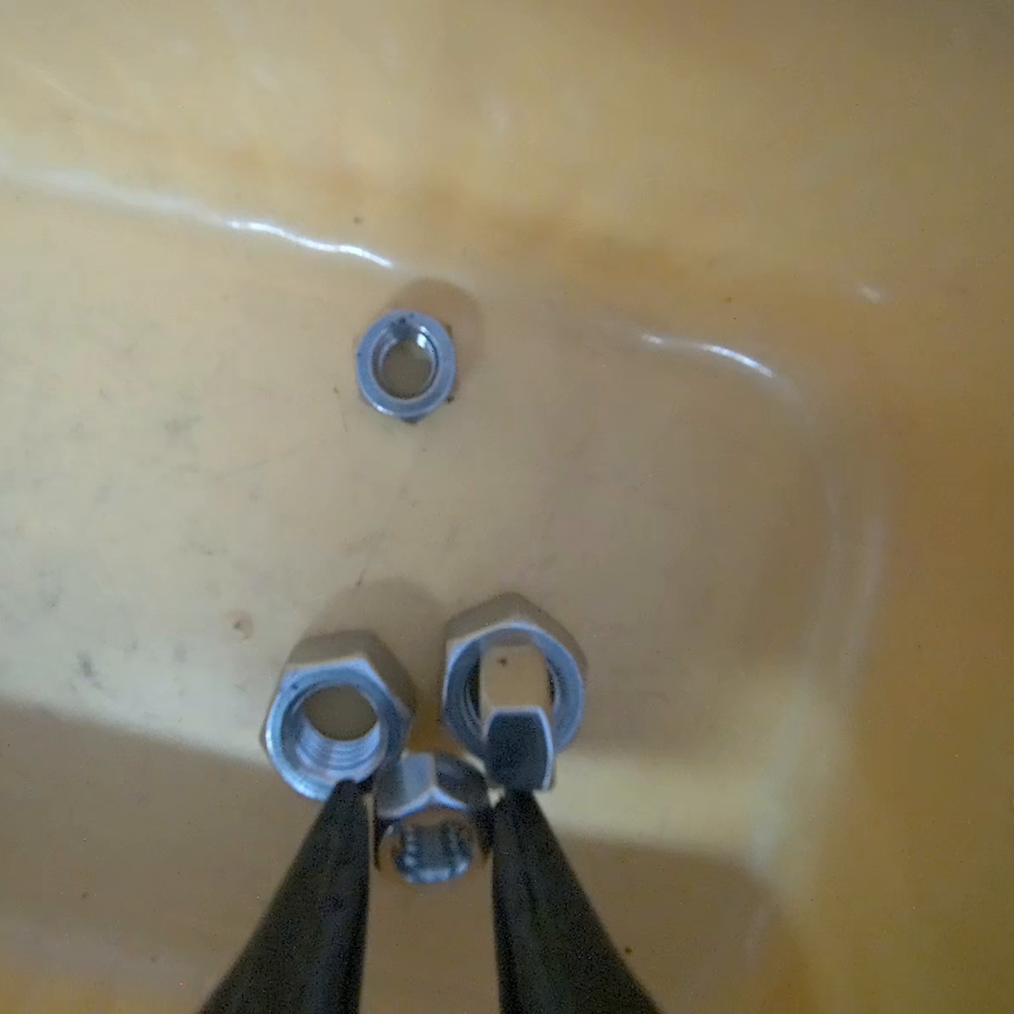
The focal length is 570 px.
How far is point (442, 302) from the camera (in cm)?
9.7
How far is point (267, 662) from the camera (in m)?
0.103
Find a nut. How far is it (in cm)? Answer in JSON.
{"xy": [350, 660], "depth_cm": 9.5}
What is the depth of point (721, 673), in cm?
10.4
